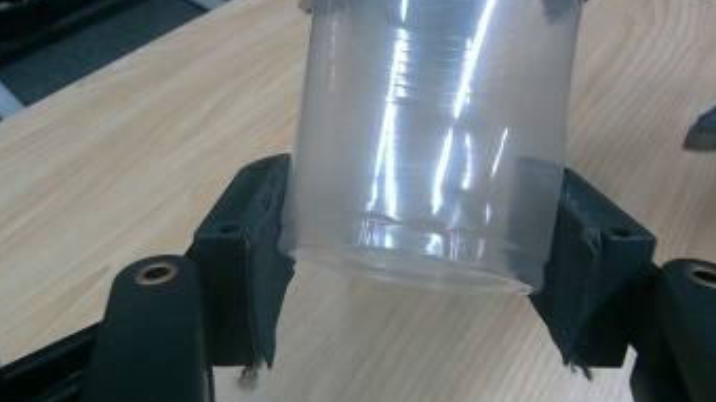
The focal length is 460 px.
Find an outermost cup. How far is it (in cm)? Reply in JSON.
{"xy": [430, 161], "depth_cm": 7.7}
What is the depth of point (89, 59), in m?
1.480
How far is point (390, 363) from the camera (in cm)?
23.2
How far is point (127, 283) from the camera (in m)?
0.068
